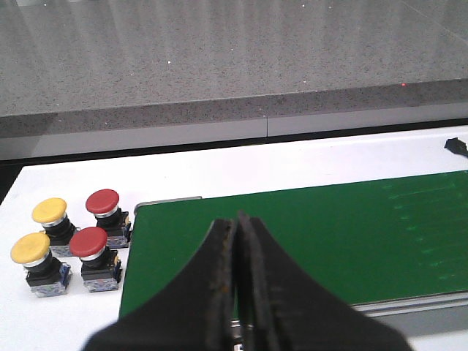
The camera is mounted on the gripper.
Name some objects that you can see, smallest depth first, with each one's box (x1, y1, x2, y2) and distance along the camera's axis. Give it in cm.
1. small black object: [85, 213, 412, 351]; 6.3 cm
2. green rectangular board: [120, 171, 468, 316]; 36.1 cm

